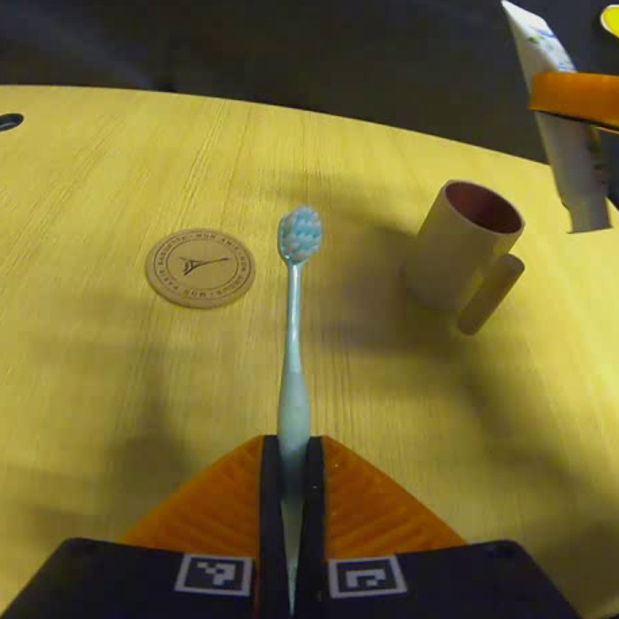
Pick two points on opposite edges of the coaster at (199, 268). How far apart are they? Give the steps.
Physical span ≈ 8.9 cm
Opposite edges: (146, 268), (256, 268)
Span in pixels = 256 - 146 = 110 px
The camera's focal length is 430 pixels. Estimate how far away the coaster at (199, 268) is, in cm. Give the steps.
Distance = focal length * physical span / span in pixels = 430 * 8.9 / 110 = 34.8 cm
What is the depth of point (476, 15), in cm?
45.0
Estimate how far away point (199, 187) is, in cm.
42.9
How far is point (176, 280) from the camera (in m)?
0.33
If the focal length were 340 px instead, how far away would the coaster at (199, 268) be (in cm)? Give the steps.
Distance = focal length * physical span / span in pixels = 340 * 8.9 / 110 = 27.5 cm
